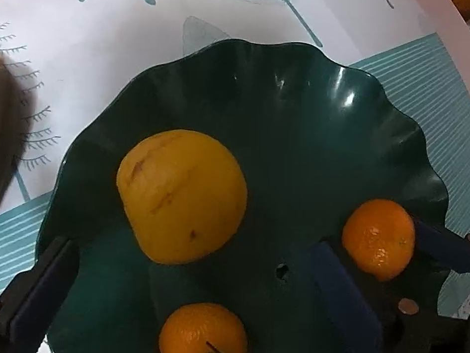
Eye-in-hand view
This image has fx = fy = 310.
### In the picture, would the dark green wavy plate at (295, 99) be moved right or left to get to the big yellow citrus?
left

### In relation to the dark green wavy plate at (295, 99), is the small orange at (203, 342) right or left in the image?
left

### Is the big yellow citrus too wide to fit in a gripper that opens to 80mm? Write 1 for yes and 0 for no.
0

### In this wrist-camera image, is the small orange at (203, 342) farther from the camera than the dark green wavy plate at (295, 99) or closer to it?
closer

